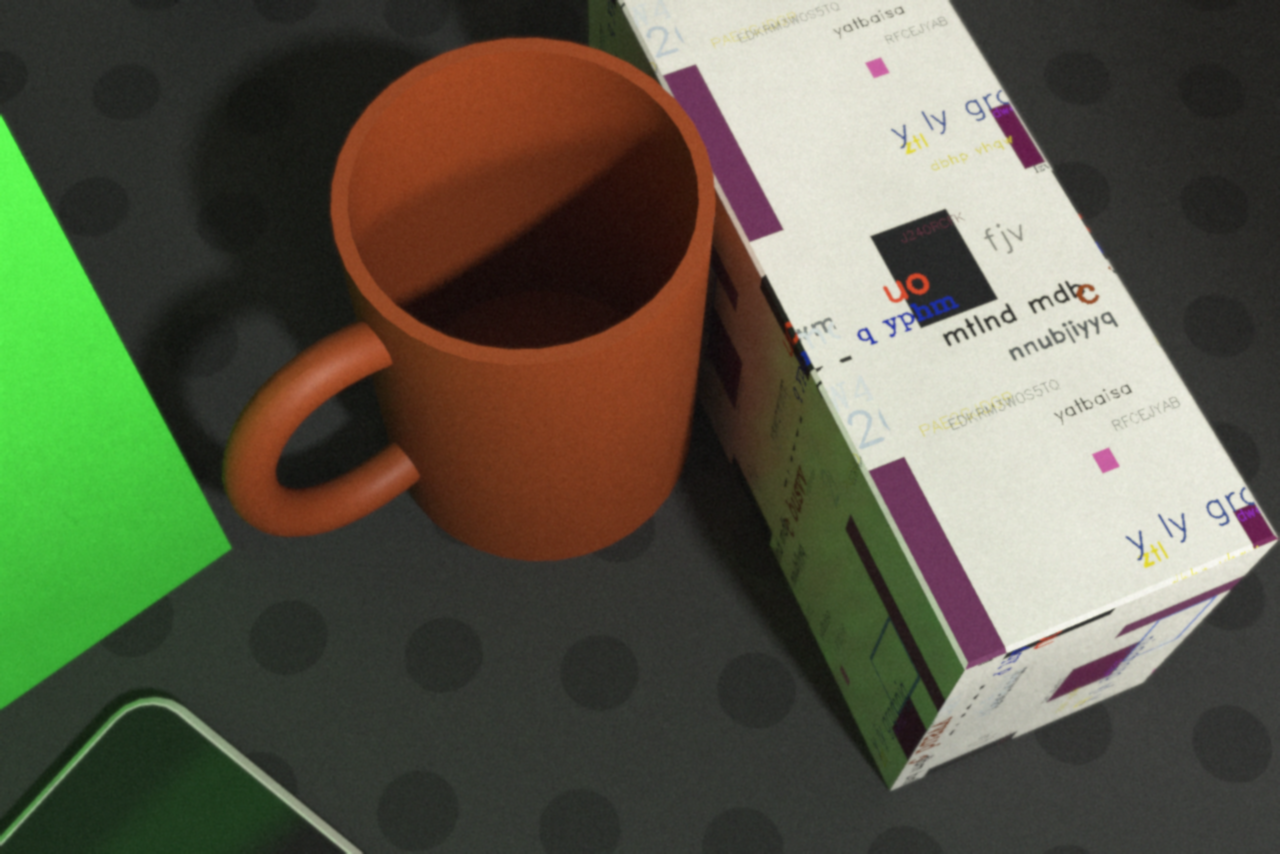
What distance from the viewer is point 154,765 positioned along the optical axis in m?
0.362

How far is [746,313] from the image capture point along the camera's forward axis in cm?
34.2

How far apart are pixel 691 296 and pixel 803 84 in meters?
0.053

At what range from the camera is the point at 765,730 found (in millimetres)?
375

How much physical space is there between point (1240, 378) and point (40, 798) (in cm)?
28.2

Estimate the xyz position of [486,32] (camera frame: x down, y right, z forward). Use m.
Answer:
(-0.101, -0.039, 0.451)

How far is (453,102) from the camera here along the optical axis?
341mm

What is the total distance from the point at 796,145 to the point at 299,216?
0.477ft

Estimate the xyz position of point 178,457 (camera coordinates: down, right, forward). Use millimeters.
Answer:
(6, -90, 345)

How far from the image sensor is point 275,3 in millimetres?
454

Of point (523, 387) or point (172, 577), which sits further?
point (172, 577)

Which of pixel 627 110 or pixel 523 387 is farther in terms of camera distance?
pixel 627 110

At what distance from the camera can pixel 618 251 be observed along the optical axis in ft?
1.275

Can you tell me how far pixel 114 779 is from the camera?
360 millimetres

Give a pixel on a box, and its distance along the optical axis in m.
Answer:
[934,376], 0.315 m

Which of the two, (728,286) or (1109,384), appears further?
(728,286)

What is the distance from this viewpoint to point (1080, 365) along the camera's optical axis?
0.316 metres

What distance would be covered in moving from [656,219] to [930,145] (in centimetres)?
6.0
